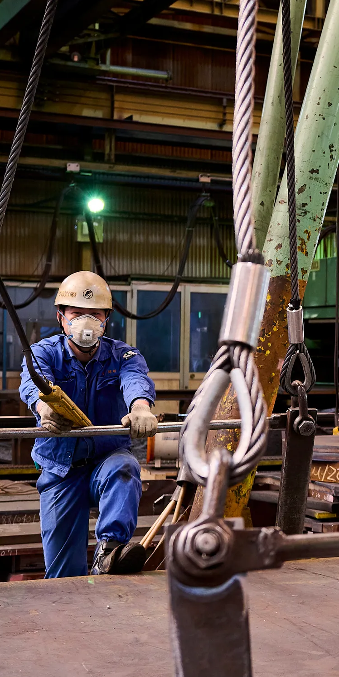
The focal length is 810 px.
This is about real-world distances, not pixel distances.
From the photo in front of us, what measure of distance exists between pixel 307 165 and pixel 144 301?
7.87 m

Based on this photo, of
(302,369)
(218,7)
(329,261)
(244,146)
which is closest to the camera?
(244,146)

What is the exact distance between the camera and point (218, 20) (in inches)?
444

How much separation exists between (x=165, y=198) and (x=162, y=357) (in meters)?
2.74

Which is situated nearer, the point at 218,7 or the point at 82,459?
the point at 82,459

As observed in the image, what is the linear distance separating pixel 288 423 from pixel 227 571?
1914 mm

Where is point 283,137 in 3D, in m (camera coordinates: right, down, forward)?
(0.52, -0.92, 3.70)

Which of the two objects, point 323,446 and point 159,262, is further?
point 159,262

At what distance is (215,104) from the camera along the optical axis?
449 inches

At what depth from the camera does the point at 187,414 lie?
101 cm

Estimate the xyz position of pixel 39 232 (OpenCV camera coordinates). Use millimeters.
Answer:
(-1905, -1555, 11899)

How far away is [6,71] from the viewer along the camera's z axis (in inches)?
395

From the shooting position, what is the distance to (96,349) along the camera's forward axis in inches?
150

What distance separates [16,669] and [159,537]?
2.49 metres

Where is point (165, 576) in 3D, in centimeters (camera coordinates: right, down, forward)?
(-1, 84, 283)

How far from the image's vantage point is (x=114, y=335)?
11.1 m

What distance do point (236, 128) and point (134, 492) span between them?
2.58m

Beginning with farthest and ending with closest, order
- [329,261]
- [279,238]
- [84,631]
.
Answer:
[329,261] → [279,238] → [84,631]

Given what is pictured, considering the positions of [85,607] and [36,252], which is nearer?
[85,607]

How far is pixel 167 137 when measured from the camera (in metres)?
10.7

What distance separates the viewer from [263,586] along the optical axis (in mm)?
2547

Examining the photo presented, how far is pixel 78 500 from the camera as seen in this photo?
3.67m

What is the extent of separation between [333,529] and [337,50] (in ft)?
8.65
